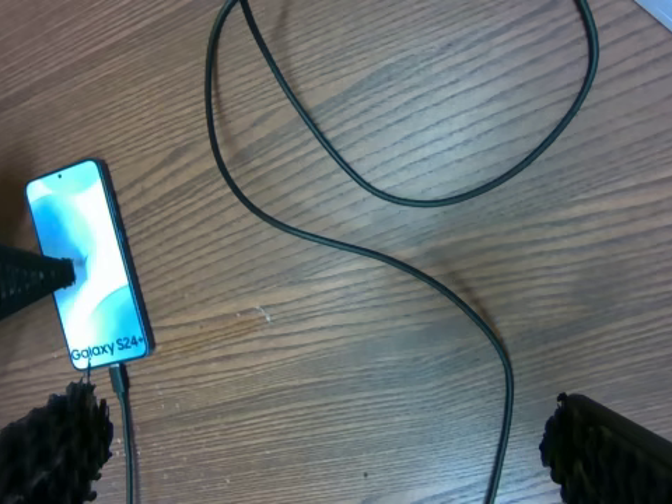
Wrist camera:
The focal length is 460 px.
what's the real distance the point at (179, 186) to the point at (412, 332)
Answer:
7.9 inches
Work out how far the point at (419, 381) is from the camera's viewpoint.
Answer:
12.2 inches
Range to the point at (412, 332)?
Answer:
12.1 inches
Distance of the point at (639, 74) from the lens?
Answer:
10.4 inches
